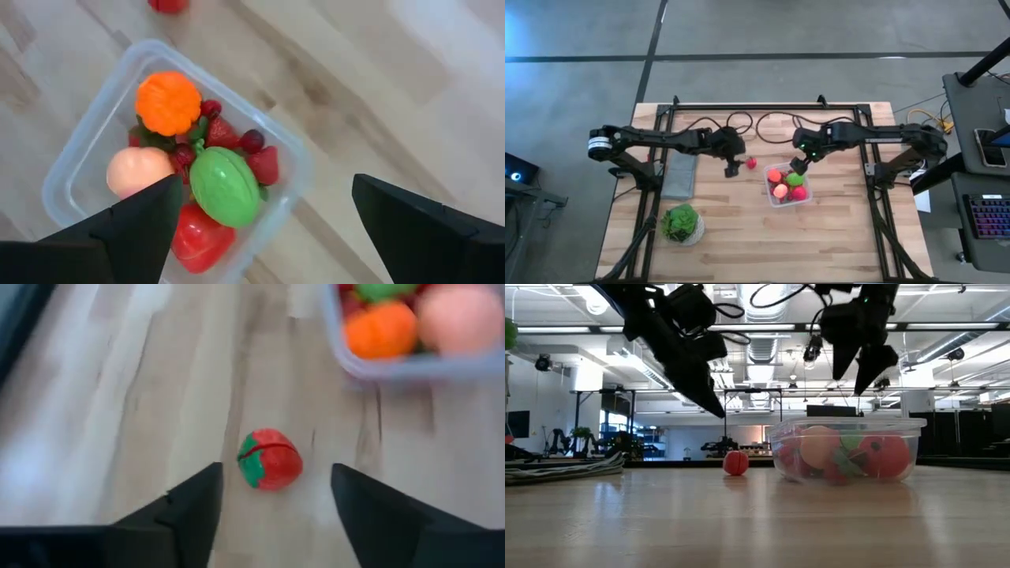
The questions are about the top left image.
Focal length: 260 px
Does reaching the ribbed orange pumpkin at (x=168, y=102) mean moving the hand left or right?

Left.

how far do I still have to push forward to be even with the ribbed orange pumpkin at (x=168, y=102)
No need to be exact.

4 inches.

